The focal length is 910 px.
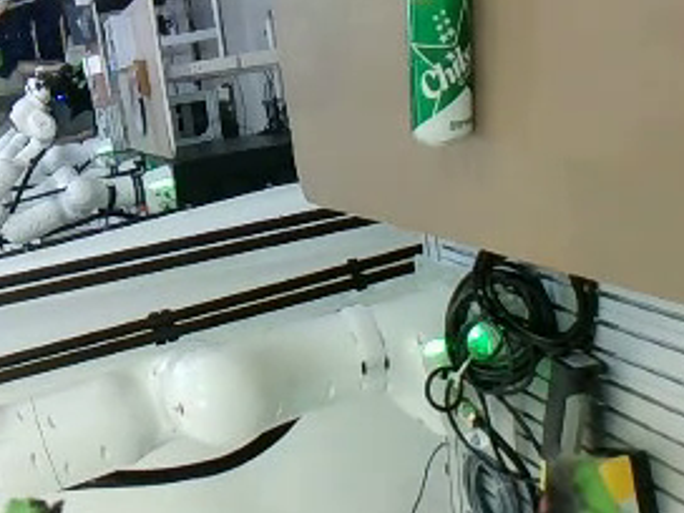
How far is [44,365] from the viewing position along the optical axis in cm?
162.8

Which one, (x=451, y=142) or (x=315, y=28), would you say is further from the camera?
(x=315, y=28)

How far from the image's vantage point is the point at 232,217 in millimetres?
1899

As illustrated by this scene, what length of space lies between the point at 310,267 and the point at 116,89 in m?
2.312

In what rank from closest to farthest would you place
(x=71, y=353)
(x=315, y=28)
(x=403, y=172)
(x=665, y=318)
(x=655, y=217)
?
(x=655, y=217)
(x=665, y=318)
(x=403, y=172)
(x=315, y=28)
(x=71, y=353)

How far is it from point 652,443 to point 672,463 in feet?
0.102

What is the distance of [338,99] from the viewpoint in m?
1.025

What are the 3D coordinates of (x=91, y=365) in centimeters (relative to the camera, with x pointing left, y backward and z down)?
(47.7, -167.8, 21.0)

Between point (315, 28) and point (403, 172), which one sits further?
point (315, 28)

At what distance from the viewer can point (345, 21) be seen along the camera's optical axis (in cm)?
95.6

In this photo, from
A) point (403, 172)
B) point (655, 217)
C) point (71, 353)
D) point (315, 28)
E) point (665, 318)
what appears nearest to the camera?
point (655, 217)

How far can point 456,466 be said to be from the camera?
1255 millimetres

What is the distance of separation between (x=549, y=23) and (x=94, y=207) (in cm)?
285.0

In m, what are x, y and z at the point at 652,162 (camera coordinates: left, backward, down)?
(-0.197, -0.551, -0.059)

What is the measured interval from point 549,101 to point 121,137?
136.80 inches

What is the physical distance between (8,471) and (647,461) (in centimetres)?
64.6

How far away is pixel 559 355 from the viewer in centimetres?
89.8

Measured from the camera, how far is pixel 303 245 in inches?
70.76

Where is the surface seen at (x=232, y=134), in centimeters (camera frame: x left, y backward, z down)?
(48.7, -400.0, -54.4)

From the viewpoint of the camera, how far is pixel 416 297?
3.668 ft

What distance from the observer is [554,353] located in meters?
0.916

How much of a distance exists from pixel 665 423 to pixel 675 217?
0.329m

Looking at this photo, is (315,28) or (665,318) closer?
(665,318)
